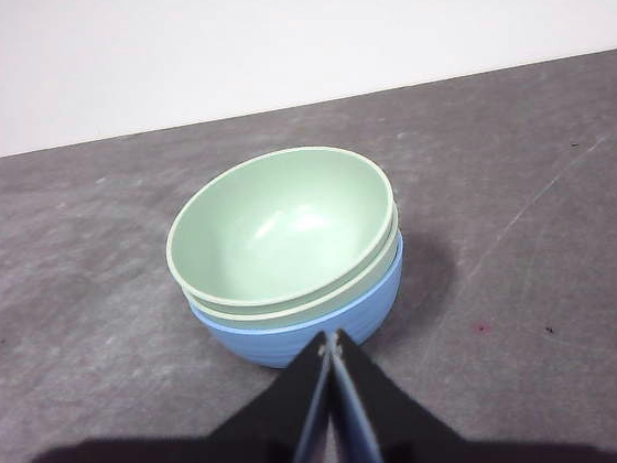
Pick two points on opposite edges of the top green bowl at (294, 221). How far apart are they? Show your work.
True span ≈ 12.8 cm
Edge pixels: (172, 274), (389, 185)
Span in the image = √((389 − 172)² + (274 − 185)²) = 235 px
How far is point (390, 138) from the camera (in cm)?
58.1
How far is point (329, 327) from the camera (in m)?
0.257
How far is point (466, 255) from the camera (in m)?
0.363
